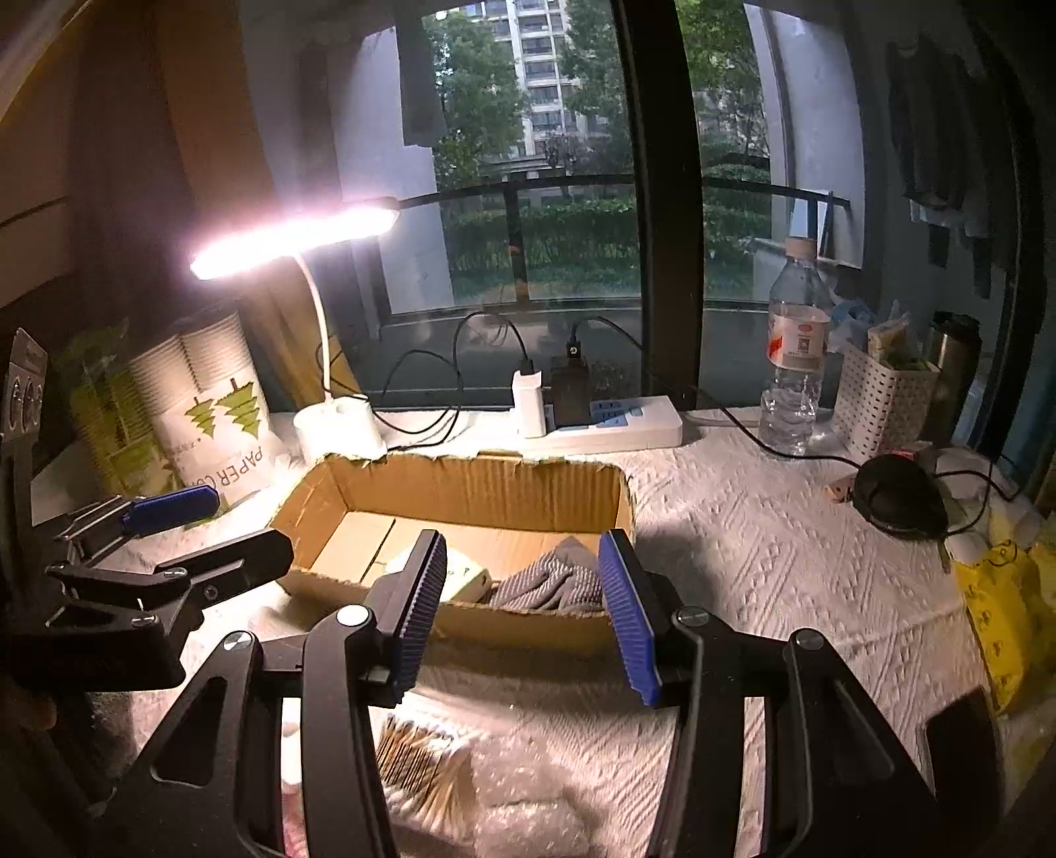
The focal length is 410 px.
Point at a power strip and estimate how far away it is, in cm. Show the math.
Pixel: (647, 421)
Edges: (547, 431), (681, 420)
Apparent size = sqrt((681 - 547)**2 + (431 - 420)**2) = 134 px
Physical size ~ 14.6 cm
Distance from the camera = focal length * physical size / apparent size = 410 * 14.6 / 134 = 44.7 cm
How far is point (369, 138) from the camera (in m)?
0.432
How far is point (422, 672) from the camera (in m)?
0.228
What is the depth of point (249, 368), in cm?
37.5
